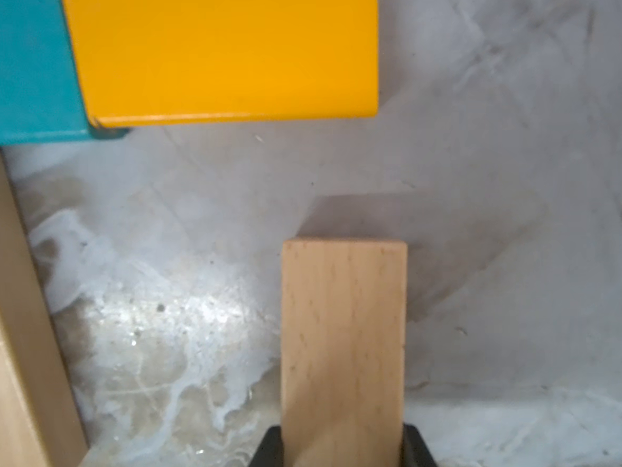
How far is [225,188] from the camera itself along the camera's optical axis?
0.311ft

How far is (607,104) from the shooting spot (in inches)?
3.26

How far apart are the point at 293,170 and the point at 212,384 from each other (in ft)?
0.215

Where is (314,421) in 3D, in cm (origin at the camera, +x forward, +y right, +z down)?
(8.3, 0.1, 4.1)

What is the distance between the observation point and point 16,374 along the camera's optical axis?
0.098 metres

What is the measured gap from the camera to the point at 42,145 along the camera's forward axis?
0.096 metres

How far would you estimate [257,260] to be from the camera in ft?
0.325

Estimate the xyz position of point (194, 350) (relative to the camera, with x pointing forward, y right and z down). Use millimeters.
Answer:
(108, -34, 32)

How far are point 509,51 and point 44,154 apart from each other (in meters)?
0.117

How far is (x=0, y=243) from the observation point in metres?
0.095

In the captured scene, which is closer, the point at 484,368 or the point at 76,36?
the point at 76,36

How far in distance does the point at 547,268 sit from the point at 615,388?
48 mm

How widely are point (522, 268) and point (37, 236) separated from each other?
133mm

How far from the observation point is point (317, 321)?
82 millimetres

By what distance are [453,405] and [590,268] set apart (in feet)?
0.181

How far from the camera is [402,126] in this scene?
8.8 centimetres

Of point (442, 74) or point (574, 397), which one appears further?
point (574, 397)

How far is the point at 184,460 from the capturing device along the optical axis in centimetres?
11.9

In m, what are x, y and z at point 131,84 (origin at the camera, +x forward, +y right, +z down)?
(0.078, -0.036, -0.028)

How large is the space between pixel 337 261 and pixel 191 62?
49 millimetres
